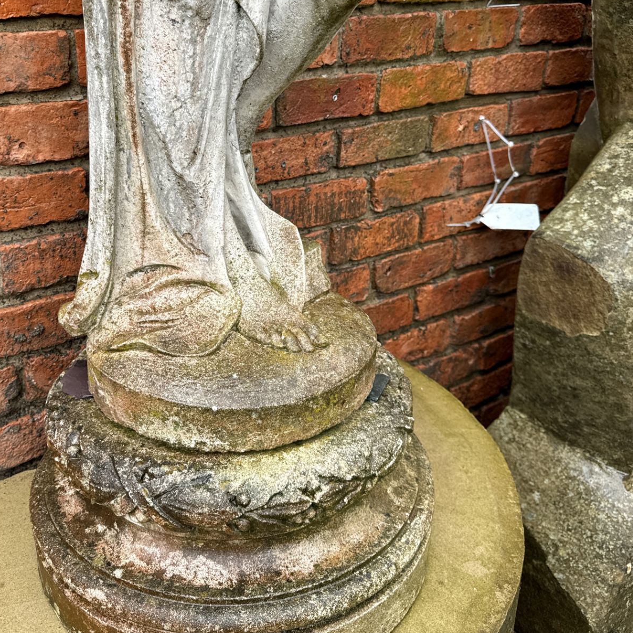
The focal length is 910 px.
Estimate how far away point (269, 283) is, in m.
1.001
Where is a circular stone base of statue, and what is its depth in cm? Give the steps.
Location: (232, 544)
Opposite edges: (39, 553), (425, 535)
Apparent span = √((425 - 39)² + (553 - 535)²) = 386 px
True span ≈ 38.1 cm
Depth = focal length × true span / apparent span = 910 × 38.1 / 386 = 89.8 cm
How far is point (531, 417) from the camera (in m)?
1.333
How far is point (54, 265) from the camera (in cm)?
119.0
